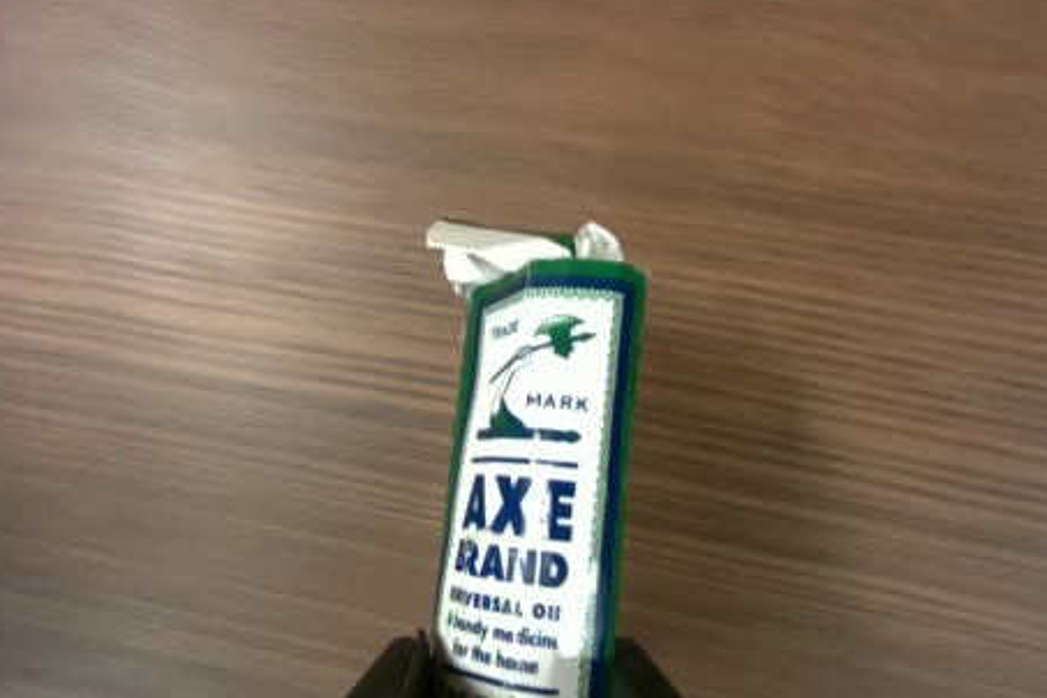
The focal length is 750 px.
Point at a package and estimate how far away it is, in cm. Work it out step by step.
Position in the image: (551, 285)
Edge pixels: (447, 518), (622, 518)
Span in pixels = 622 − 447 = 175 px
Actual span ≈ 2.1 cm
Depth = focal length × actual span ÷ span in pixels = 750 × 2.1 ÷ 175 = 9.0 cm
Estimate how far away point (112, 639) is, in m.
0.173
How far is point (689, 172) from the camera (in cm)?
15.5
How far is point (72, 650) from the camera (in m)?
0.174
